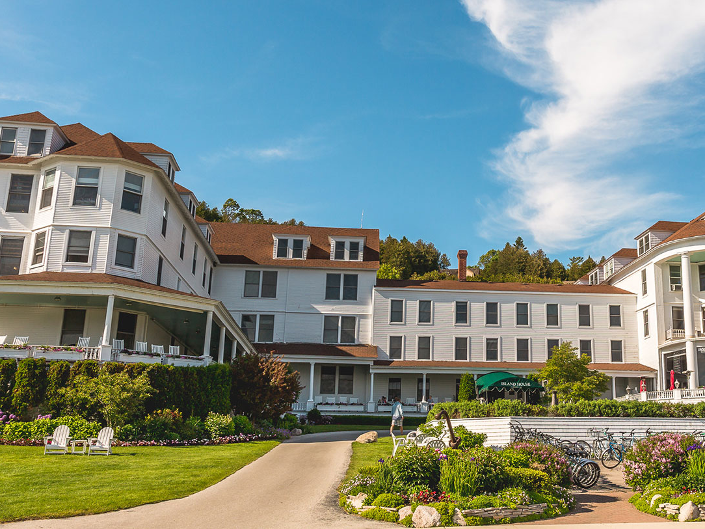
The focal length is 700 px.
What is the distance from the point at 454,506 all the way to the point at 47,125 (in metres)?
27.3

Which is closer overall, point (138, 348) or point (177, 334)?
point (138, 348)

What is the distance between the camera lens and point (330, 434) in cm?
3080

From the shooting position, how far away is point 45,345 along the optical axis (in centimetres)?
2553

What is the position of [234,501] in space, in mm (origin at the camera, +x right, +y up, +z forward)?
(-2260, -4571, 13610)

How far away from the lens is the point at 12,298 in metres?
27.6

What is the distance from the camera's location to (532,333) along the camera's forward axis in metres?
45.6

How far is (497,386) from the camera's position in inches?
1380

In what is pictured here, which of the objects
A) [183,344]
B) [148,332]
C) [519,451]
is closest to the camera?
[519,451]

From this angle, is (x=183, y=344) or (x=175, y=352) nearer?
(x=175, y=352)

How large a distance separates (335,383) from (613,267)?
2230 cm

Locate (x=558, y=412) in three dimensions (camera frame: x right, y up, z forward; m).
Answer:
(6.80, -4.89, 22.65)

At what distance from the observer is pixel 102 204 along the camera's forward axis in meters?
29.4

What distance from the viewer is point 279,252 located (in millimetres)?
47592

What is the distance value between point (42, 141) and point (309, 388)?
792 inches

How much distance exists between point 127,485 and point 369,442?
1157cm

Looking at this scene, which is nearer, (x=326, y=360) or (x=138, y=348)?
(x=138, y=348)

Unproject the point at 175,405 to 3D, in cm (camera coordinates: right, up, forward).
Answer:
(-601, -481, 2421)

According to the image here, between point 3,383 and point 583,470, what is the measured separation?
17862 millimetres

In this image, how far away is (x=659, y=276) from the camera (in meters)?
42.5

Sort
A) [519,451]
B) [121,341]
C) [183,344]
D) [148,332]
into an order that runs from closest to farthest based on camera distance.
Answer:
[519,451] < [121,341] < [148,332] < [183,344]

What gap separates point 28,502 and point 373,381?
32.8 meters

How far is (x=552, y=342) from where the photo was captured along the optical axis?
149 feet
